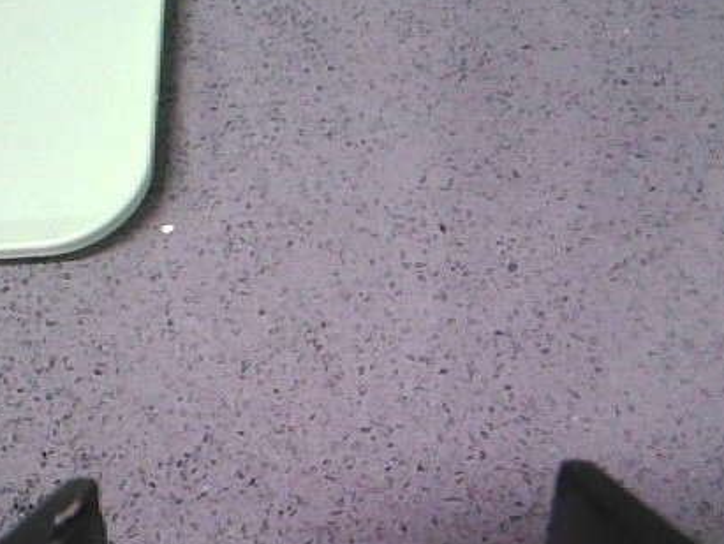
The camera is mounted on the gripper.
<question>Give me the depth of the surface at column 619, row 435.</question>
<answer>Maybe 25.8 centimetres.</answer>
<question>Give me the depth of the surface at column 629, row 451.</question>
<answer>Maybe 25.5 centimetres.</answer>
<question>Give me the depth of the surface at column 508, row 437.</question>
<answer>Maybe 25.9 centimetres.</answer>
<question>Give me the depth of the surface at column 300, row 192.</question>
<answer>Maybe 30.5 centimetres.</answer>
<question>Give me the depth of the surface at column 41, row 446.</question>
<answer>Maybe 26.3 centimetres.</answer>
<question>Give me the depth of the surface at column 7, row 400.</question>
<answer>Maybe 27.1 centimetres.</answer>
